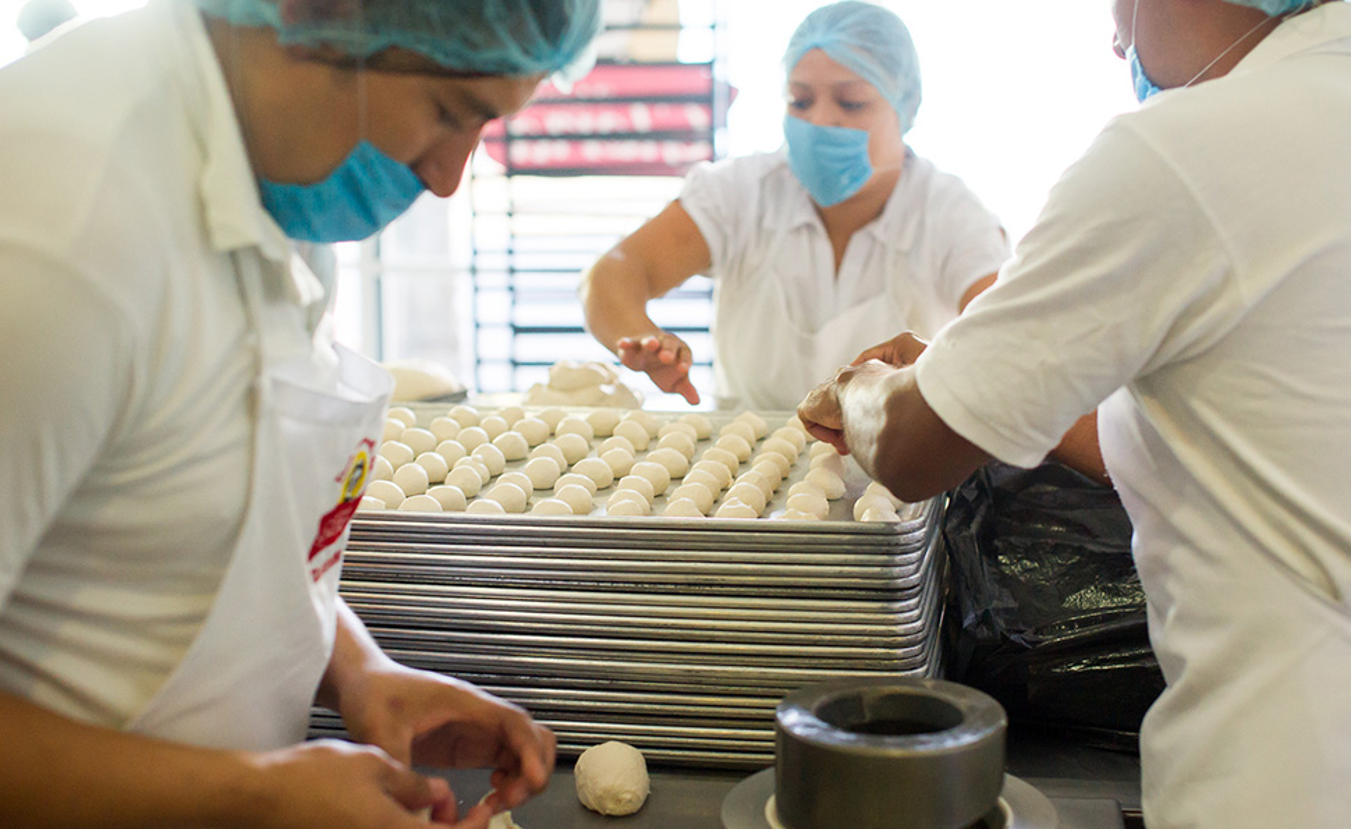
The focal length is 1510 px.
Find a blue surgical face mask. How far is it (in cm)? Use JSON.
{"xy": [344, 198], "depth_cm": 99.3}
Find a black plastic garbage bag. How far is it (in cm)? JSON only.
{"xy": [1049, 603], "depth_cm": 148.7}
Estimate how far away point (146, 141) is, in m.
0.901
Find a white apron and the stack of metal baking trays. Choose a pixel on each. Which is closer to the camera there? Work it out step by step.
White apron: at (282, 535), depth ≈ 99.8 cm
Stack of metal baking trays: at (652, 613), depth ≈ 133.0 cm
Compare the depths: 99.8 < 133.0
Answer: white apron
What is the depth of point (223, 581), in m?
0.965
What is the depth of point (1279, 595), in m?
1.173
